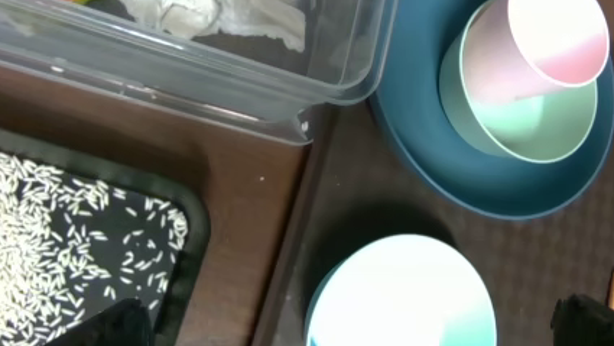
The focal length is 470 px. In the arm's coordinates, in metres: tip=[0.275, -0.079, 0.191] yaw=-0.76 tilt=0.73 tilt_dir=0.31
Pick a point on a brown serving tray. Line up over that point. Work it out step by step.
Brown serving tray: at (546, 258)
Spot straight below the gripper: (215, 263)
Gap right in the image ~ 0.251 m
Gap up in the image ~ 0.001 m
Image right, in the arm's axes = (cos(yaw), sin(yaw)) = (cos(-0.76), sin(-0.76)) = (0.725, -0.689)
Image up, in the arm's axes = (-sin(yaw), cos(yaw)) = (0.689, 0.725)
Move = gap right * image right + gap up * image up = 0.251 * (0.725, -0.689) + 0.001 * (0.689, 0.725) = (0.183, -0.172) m
Goal = tip + move = (0.275, -0.079) + (0.183, -0.172) = (0.458, -0.251) m
Distance to move = sqrt(0.183**2 + (-0.172)**2) = 0.251 m
Already lined up (within 0.02 m)? 0.251 >= 0.02, so no
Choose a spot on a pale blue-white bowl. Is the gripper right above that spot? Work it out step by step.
Pale blue-white bowl: at (399, 327)
Spot straight below the gripper: (215, 263)
Gap right in the image ~ 0.118 m
Gap up in the image ~ -0.042 m
Image right, in the arm's axes = (cos(yaw), sin(yaw)) = (cos(-0.76), sin(-0.76)) = (0.725, -0.689)
Image up, in the arm's axes = (-sin(yaw), cos(yaw)) = (0.689, 0.725)
Move = gap right * image right + gap up * image up = 0.118 * (0.725, -0.689) + (-0.042) * (0.689, 0.725) = (0.057, -0.112) m
Goal = tip + move = (0.275, -0.079) + (0.057, -0.112) = (0.332, -0.191) m
Distance to move = sqrt(0.057**2 + (-0.112)**2) = 0.126 m
Lined up (within 0.02 m)? 0.126 >= 0.02, so no
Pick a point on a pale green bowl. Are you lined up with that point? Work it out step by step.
Pale green bowl: at (535, 131)
Spot straight below the gripper: (215, 263)
Gap right in the image ~ 0.220 m
Gap up in the image ~ 0.096 m
Image right, in the arm's axes = (cos(yaw), sin(yaw)) = (cos(-0.76), sin(-0.76)) = (0.725, -0.689)
Image up, in the arm's axes = (-sin(yaw), cos(yaw)) = (0.689, 0.725)
Move = gap right * image right + gap up * image up = 0.220 * (0.725, -0.689) + 0.096 * (0.689, 0.725) = (0.226, -0.082) m
Goal = tip + move = (0.275, -0.079) + (0.226, -0.082) = (0.501, -0.161) m
Distance to move = sqrt(0.226**2 + (-0.082)**2) = 0.240 m
Lined up (within 0.02 m)? 0.240 >= 0.02, so no
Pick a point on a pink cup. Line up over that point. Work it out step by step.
Pink cup: at (538, 45)
Spot straight below the gripper: (215, 263)
Gap right in the image ~ 0.191 m
Gap up in the image ~ 0.143 m
Image right, in the arm's axes = (cos(yaw), sin(yaw)) = (cos(-0.76), sin(-0.76)) = (0.725, -0.689)
Image up, in the arm's axes = (-sin(yaw), cos(yaw)) = (0.689, 0.725)
Move = gap right * image right + gap up * image up = 0.191 * (0.725, -0.689) + 0.143 * (0.689, 0.725) = (0.237, -0.028) m
Goal = tip + move = (0.275, -0.079) + (0.237, -0.028) = (0.512, -0.107) m
Distance to move = sqrt(0.237**2 + (-0.028)**2) = 0.239 m
Already lined up (within 0.02 m)? 0.239 >= 0.02, so no
